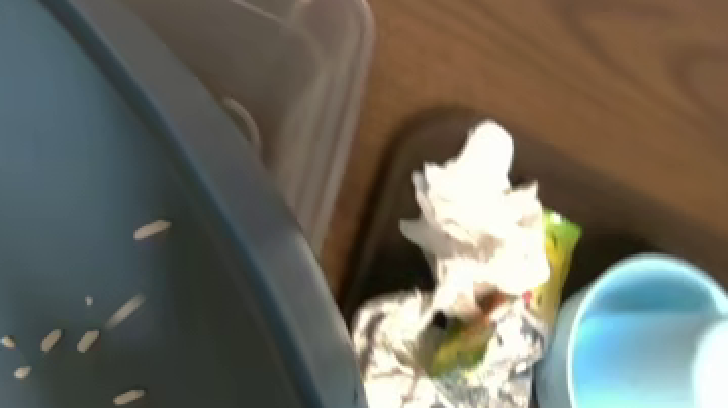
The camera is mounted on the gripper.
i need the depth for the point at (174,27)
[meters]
0.29 m
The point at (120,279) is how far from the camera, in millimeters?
116 mm
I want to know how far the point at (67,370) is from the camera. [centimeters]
13 cm
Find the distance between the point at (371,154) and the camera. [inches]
14 in
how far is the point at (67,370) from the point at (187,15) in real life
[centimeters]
20 cm
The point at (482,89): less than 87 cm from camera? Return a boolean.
true
